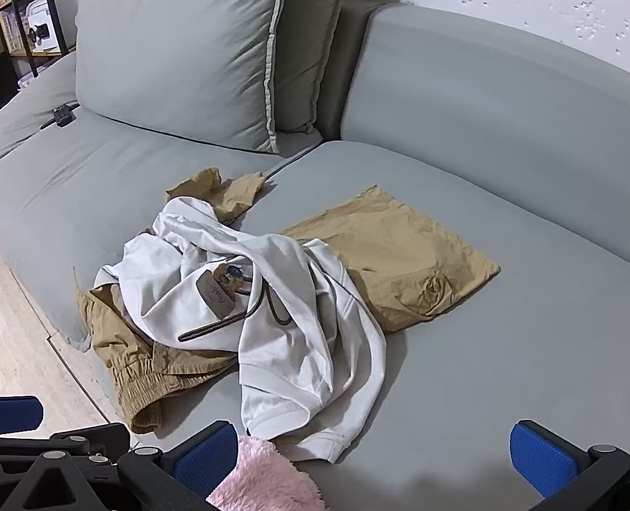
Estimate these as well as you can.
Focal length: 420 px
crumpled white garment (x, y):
(280, 311)
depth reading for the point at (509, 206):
63.8 centimetres.
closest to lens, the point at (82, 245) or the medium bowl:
Medium bowl not visible.
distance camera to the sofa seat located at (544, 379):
39.4 centimetres.
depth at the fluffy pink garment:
29.0 centimetres.
